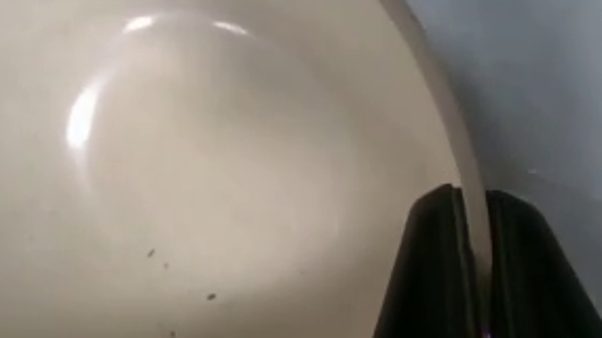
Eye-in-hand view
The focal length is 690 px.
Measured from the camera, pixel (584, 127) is 0.575 metres away.
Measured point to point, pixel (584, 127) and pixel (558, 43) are 0.076 metres apart.
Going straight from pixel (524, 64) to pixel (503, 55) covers 0.020 metres.
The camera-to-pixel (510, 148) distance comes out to 0.596 metres.
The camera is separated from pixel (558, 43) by 0.576 metres.
